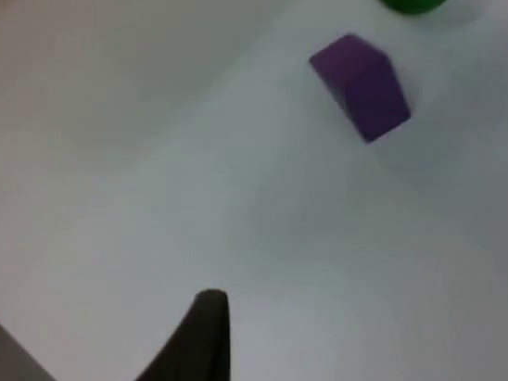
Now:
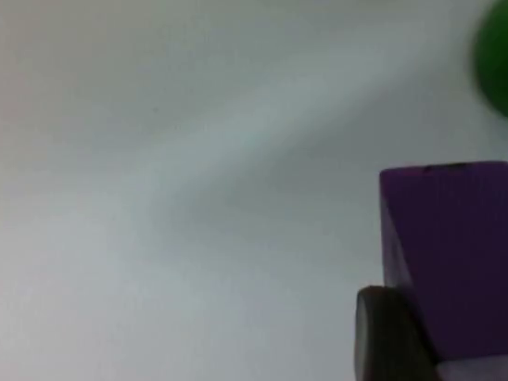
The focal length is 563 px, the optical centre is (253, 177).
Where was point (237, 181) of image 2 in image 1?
[290, 98]
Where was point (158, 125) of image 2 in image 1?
[232, 79]
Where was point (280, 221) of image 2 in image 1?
[325, 115]
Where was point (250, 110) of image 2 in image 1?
[284, 52]
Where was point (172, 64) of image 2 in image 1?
[230, 40]
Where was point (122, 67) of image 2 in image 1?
[202, 51]
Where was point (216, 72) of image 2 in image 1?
[257, 37]
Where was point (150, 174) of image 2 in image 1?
[236, 110]
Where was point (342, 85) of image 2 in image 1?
[337, 19]
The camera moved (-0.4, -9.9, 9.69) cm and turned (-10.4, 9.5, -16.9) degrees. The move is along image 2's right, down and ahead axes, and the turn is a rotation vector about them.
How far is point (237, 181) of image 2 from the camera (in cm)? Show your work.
Match in image 1: (290, 98)
Lens distortion: small
With the camera's turn undone = (290, 98) rotated by (10.4, -9.5, 16.9) degrees = (235, -8)
Disparity in y = -8 - 181 = -189 px
Pixels from centre = -8 - 177 = -185 px
Depth = (focal length × move down - pixels from centre × move ahead) / disparity = (563 × (-9.9) - (-185) × 9.69) / (-189) = (-5573.7 - (-1792.65)) / (-189) = -3781.05 / (-189) = 20.0 cm
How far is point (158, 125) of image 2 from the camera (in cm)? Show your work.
Match in image 1: (232, 79)
Lens distortion: small
With the camera's turn undone = (232, 79) rotated by (10.4, -9.5, 16.9) degrees = (182, -49)
Disparity in y = -49 - 125 = -174 px
Pixels from centre = -49 - 177 = -226 px
Depth = (focal length × move down - pixels from centre × move ahead) / disparity = (563 × (-9.9) - (-226) × 9.69) / (-174) = (-5573.7 - (-2189.94)) / (-174) = -3383.76 / (-174) = 19.4 cm
